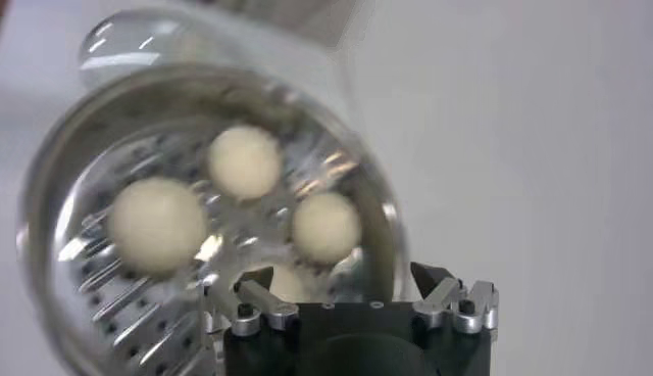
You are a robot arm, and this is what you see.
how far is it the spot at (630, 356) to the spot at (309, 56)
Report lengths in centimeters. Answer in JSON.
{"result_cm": 76.9}
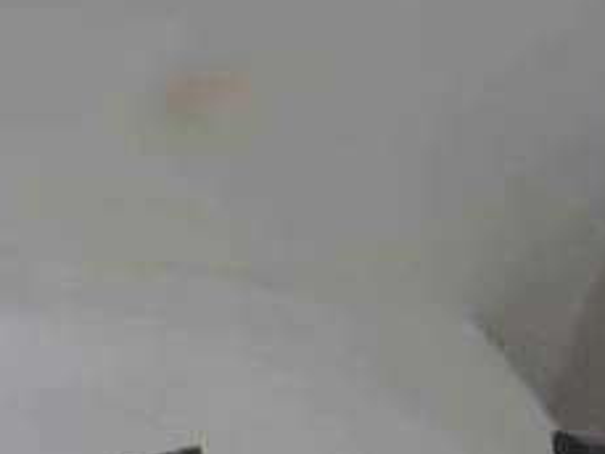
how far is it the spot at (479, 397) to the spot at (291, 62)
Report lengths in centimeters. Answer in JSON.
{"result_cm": 29.9}
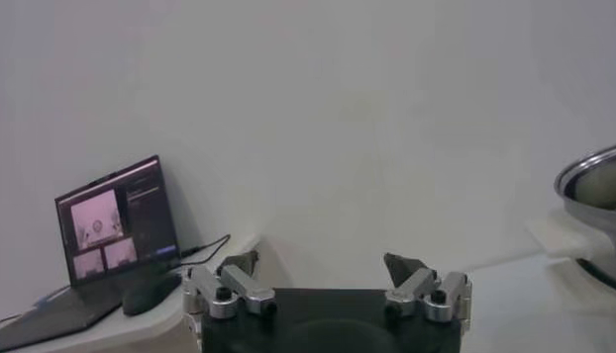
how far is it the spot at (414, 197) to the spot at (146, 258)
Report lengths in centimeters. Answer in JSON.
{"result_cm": 63.5}
